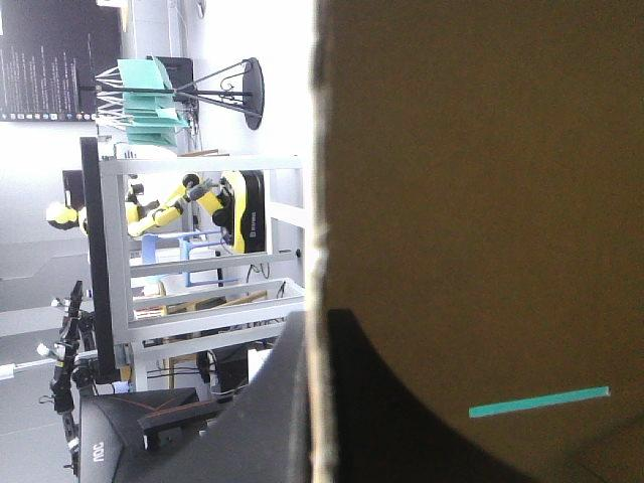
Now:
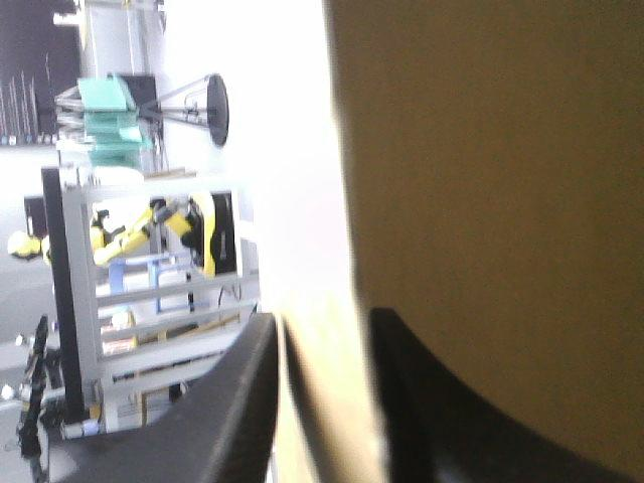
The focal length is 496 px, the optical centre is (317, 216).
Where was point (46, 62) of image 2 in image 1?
[88, 42]
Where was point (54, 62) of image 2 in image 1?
[96, 43]
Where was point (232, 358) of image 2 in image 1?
on the gripper
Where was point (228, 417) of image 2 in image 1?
on the gripper
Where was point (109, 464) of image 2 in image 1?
on the gripper
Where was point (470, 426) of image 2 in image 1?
on the gripper
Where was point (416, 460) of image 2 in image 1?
on the gripper
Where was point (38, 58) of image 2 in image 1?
[81, 38]
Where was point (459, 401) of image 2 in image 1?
on the gripper
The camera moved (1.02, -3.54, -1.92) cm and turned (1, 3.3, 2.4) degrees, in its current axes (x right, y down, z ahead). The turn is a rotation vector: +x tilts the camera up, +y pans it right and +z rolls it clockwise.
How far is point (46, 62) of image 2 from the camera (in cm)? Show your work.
Match in image 1: (88, 42)
Lens distortion: small
Without the rotation = (88, 42) rotated by (-1, -3.3, -2.4) degrees = (47, 57)
Shift in y = 57 - 62 = -5 px, too small to triangulate
Estimated depth ≈ 416.2 cm
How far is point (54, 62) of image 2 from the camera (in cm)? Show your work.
Match in image 1: (96, 43)
Lens distortion: small
Without the rotation = (96, 43) rotated by (-1, -3.3, -2.4) degrees = (55, 58)
Shift in y = 58 - 62 = -4 px, too small to triangulate
Estimated depth ≈ 418.8 cm
